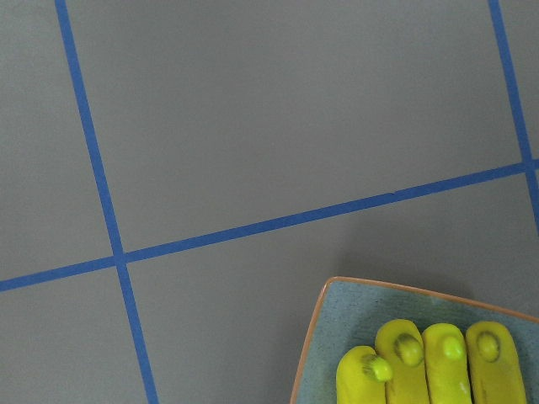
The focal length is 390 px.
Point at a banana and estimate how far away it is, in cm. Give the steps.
Location: (494, 368)
Endpoints: (470, 368), (518, 360)
Apparent size = sqrt((518 - 470)^2 + (368 - 360)^2) = 49 px
Physical size ≈ 3.7 cm
Distance = focal length * physical size / apparent size = 390 * 3.7 / 49 = 29.4 cm
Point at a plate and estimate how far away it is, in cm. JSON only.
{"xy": [352, 307], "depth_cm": 32.2}
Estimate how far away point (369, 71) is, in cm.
37.3
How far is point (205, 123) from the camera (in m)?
0.374
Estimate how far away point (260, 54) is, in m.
0.373
